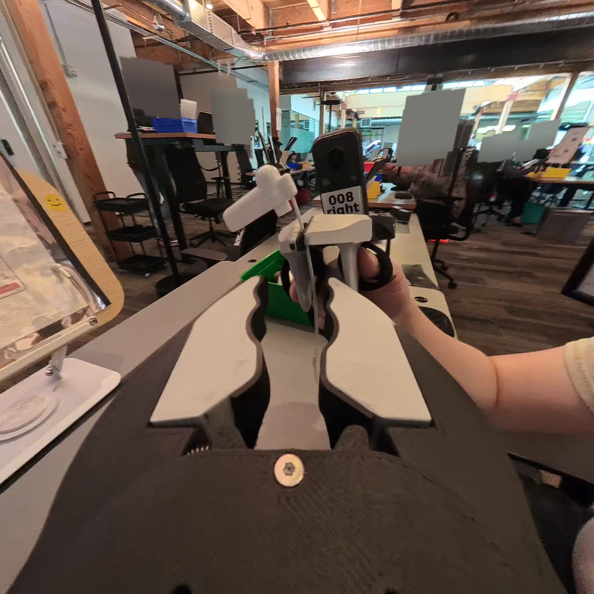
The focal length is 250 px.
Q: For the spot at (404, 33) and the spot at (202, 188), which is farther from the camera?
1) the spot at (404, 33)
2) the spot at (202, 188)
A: 1
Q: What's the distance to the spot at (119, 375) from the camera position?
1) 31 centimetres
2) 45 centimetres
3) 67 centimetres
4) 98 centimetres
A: 2
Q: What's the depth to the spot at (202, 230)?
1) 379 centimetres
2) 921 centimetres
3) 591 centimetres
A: 1
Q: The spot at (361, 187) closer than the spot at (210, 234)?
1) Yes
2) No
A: 1
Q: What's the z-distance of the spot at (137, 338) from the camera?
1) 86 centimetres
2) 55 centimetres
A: 2
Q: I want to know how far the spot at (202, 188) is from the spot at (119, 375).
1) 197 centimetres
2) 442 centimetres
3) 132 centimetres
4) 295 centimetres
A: 4
